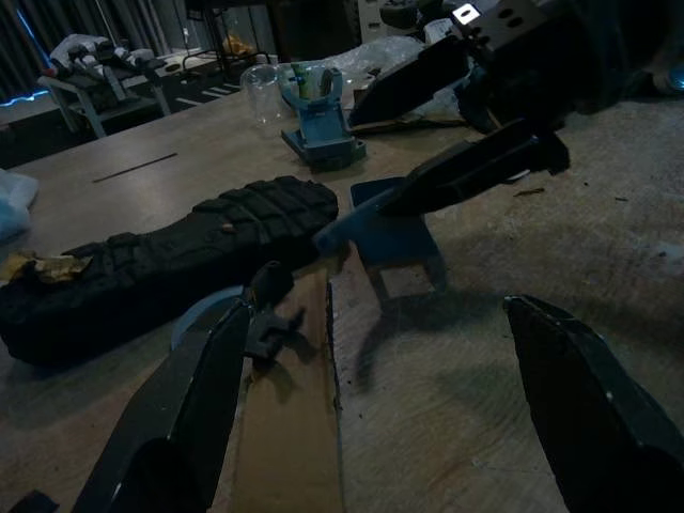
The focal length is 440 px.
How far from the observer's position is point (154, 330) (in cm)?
24.9

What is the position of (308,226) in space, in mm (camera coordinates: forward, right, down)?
(273, -24, -18)

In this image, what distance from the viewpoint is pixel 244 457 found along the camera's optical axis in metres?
0.18

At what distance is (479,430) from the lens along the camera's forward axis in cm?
17.2

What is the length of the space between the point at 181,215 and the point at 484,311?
271 millimetres

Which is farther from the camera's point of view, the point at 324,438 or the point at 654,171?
the point at 654,171

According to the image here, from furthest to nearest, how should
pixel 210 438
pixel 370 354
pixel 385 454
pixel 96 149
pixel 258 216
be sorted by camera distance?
pixel 96 149, pixel 258 216, pixel 370 354, pixel 385 454, pixel 210 438

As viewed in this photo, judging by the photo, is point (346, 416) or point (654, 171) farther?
point (654, 171)

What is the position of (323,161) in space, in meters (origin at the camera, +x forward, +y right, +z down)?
(0.403, -0.022, -0.084)

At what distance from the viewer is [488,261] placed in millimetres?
259

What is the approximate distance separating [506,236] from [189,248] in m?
0.19

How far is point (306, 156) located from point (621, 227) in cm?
25.6

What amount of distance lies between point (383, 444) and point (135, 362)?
142mm

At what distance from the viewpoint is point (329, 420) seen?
0.18m

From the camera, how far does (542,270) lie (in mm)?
245

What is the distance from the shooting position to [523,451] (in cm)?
16.3

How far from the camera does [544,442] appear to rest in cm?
9.0

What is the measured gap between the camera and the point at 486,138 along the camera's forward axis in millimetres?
190

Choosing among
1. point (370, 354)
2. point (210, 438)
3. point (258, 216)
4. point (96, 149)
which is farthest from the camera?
point (96, 149)

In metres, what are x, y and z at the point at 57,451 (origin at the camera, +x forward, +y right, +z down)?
(0.195, -0.129, 0.088)

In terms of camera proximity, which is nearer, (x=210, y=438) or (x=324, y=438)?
(x=210, y=438)

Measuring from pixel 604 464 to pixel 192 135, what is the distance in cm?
57.9

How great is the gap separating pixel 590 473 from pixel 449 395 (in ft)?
0.38
